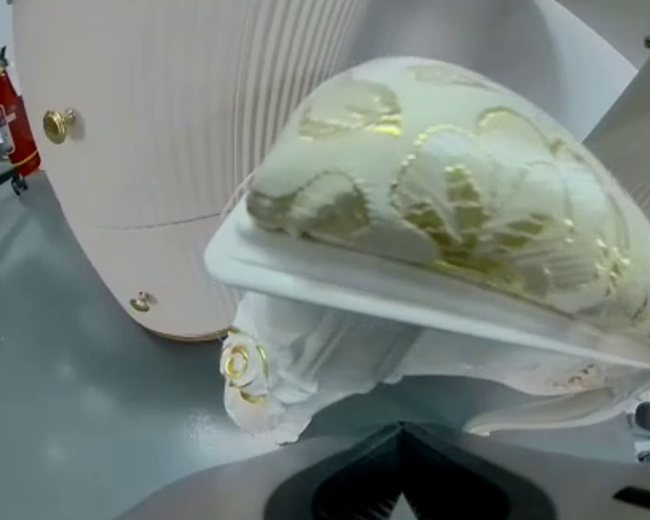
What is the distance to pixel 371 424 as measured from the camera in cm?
33.4

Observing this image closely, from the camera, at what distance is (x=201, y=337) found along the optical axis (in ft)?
1.267

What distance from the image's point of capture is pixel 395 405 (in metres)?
0.353

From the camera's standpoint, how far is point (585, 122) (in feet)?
0.835

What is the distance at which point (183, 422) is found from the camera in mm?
331

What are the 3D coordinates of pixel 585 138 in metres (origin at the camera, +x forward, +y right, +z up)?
(0.262, 0.430, 0.251)

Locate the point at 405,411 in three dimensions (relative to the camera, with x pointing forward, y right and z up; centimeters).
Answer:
(34.5, 12.7, -26.0)

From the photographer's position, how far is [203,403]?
356 millimetres

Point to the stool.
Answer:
(461, 203)

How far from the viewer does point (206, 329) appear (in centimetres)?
37.6

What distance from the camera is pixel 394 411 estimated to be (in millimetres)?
346
